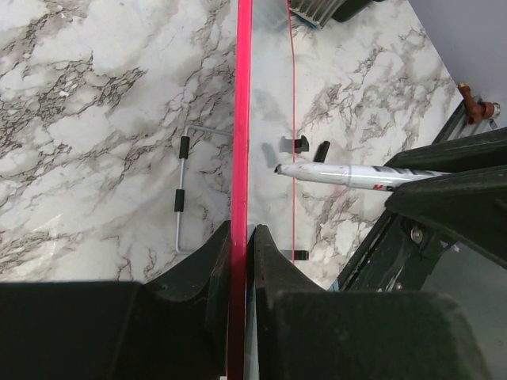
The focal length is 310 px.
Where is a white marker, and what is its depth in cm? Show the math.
Position in the image: (383, 178)
Edges: (276, 173), (418, 180)
Span in the image = sqrt((418 - 276)^2 + (180 - 173)^2) = 142 px
Real span: about 5.6 cm
Distance = focal length * real span / span in the image = 310 * 5.6 / 142 = 12.2 cm
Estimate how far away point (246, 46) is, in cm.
12.7
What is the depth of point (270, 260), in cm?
9.9
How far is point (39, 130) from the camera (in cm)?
30.5
